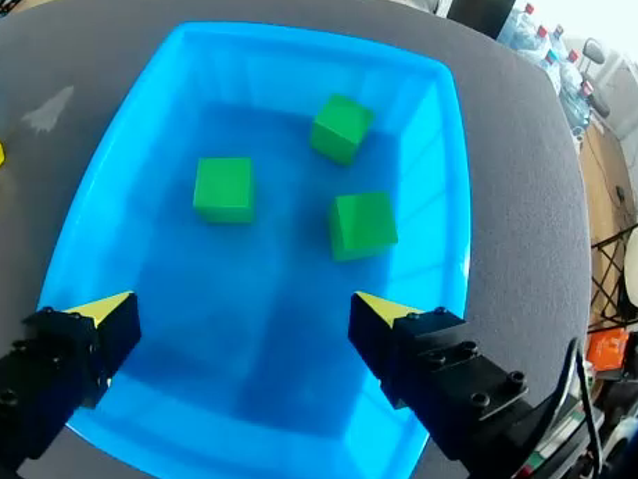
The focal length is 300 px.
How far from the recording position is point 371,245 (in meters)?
0.14

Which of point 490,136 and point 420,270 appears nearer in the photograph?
point 420,270

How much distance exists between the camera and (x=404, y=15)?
252mm

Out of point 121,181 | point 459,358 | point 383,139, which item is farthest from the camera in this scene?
point 383,139

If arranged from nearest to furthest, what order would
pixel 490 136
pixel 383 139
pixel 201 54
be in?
pixel 201 54 → pixel 383 139 → pixel 490 136

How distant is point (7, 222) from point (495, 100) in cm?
48.5

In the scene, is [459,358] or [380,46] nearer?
[459,358]

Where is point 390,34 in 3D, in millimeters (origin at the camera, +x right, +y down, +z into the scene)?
(84, -200, 239)

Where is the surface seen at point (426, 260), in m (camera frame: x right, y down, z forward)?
(0.053, 0.011, 0.139)

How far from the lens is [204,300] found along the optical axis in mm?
159

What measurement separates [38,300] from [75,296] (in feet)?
0.34

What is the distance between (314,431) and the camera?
149 millimetres

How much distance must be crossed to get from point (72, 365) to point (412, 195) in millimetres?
174

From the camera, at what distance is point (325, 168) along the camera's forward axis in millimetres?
186

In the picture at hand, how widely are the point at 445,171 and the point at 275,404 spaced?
0.15 metres

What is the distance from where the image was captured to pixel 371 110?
0.580 feet

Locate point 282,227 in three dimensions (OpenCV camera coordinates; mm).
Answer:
(-22, -7, 175)

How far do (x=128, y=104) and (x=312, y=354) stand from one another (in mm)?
171

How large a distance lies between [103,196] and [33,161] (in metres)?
0.17

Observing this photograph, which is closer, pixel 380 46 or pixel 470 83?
pixel 380 46

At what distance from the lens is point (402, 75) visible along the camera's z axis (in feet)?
0.48

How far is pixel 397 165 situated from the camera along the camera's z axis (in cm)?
19.1

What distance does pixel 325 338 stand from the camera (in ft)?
0.54
